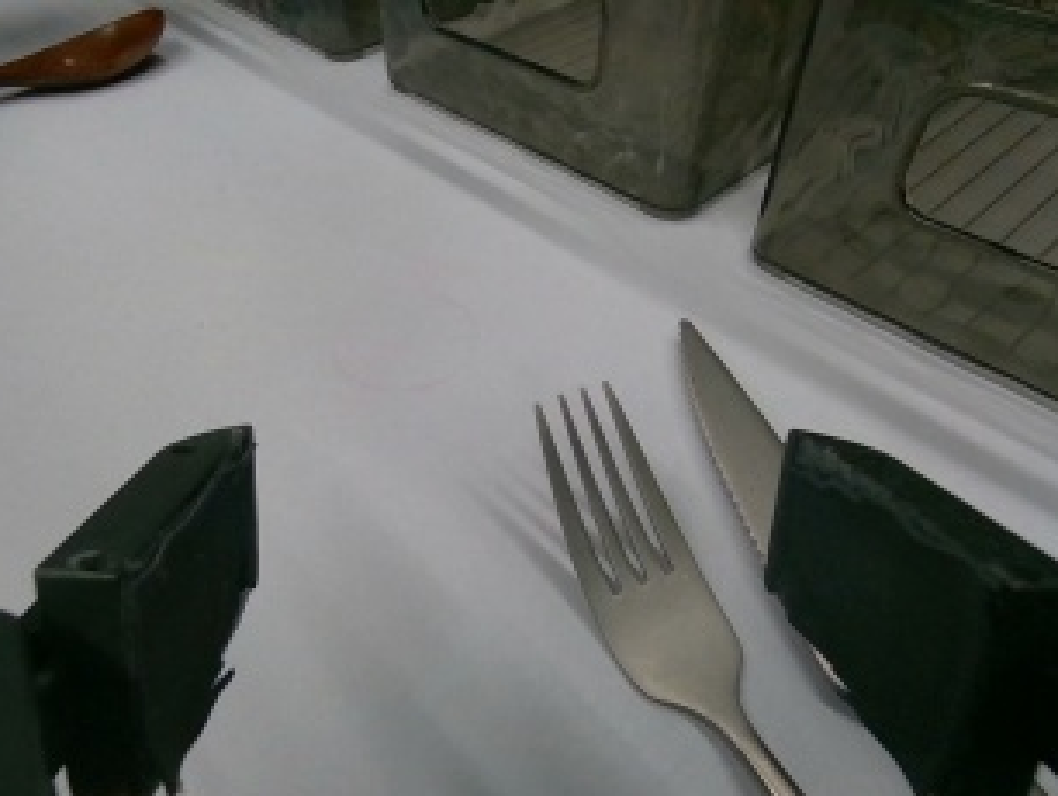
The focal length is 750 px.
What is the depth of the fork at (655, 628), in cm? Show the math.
True span ≈ 2.3 cm
Opposite edges: (610, 652), (715, 599)
Span in pixels = √((715 - 610)² + (652 - 599)²) = 118 px
Distance from the camera = focal length · true span / span in pixels = 750 · 2.3 / 118 = 14.6 cm
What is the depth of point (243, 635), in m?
0.147
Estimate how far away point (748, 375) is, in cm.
18.3
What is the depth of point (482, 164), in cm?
26.1
